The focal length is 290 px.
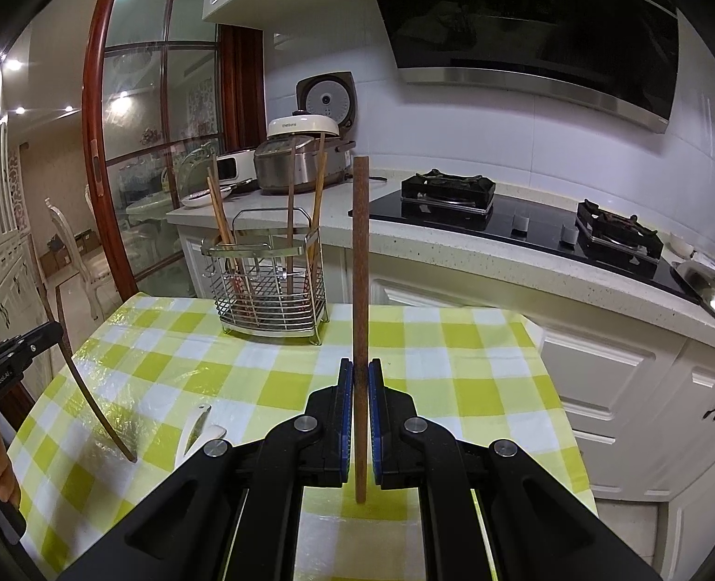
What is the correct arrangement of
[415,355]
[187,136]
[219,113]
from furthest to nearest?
1. [219,113]
2. [187,136]
3. [415,355]

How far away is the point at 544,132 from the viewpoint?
67.0 cm

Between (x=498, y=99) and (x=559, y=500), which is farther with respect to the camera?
(x=498, y=99)

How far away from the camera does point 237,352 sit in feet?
1.229

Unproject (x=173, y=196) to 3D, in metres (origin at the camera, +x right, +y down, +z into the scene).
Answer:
(-0.805, -0.419, 1.021)

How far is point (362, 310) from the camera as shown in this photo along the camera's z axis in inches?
4.55

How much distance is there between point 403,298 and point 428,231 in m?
0.143

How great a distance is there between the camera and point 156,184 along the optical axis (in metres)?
0.924

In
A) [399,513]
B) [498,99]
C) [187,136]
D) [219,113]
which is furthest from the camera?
[219,113]

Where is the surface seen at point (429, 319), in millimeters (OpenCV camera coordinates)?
(110, 44, 429)

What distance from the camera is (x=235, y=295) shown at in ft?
1.173

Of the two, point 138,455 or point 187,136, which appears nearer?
point 138,455

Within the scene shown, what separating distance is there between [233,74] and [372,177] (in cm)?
90.7

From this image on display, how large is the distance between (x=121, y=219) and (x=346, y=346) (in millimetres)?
1071

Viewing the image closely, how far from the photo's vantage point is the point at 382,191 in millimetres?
793

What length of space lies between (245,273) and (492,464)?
33.1 centimetres

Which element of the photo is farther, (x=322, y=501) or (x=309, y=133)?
(x=309, y=133)

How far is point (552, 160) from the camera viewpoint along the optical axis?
0.701m

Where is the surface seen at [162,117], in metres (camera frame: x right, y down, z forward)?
(-0.815, -0.732, 0.829)

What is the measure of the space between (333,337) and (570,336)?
1.353 ft

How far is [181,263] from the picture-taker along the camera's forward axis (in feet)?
3.745

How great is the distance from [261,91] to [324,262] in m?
1.090

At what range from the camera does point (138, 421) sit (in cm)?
25.3
